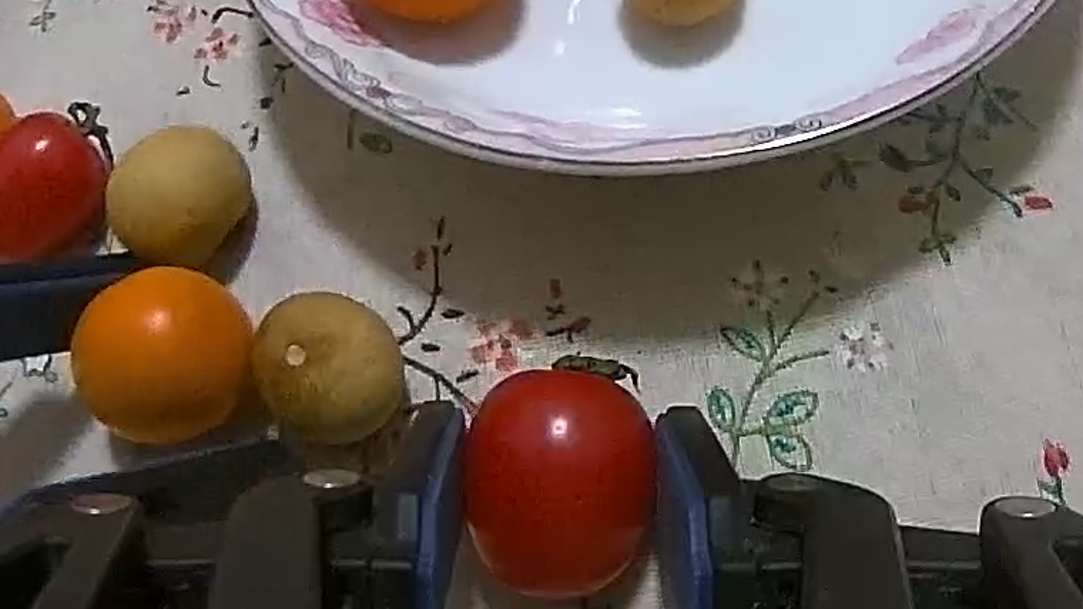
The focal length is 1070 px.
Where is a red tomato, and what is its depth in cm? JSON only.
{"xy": [556, 445], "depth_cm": 13.2}
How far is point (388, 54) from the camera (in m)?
0.198
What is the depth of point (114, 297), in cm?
17.1
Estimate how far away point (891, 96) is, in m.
0.158
